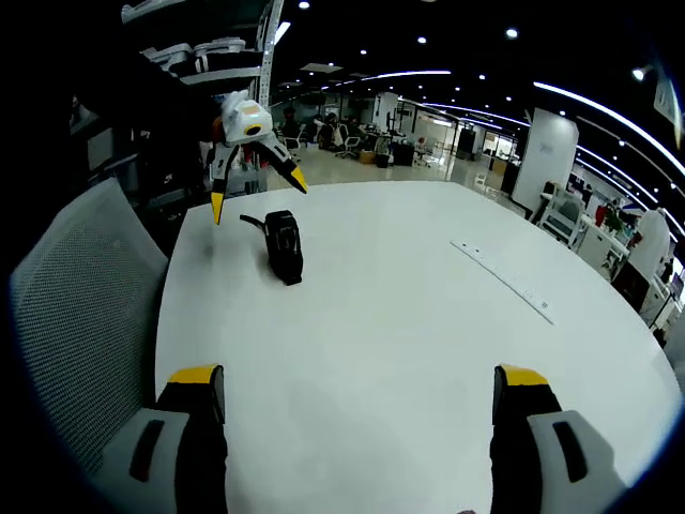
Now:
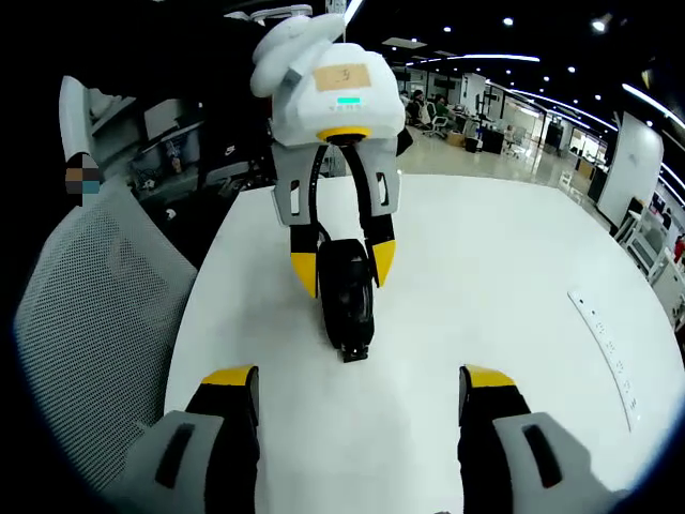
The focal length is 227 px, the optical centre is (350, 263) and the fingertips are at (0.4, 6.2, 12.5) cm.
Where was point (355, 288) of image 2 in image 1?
[289, 230]
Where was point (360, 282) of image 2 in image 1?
[291, 226]
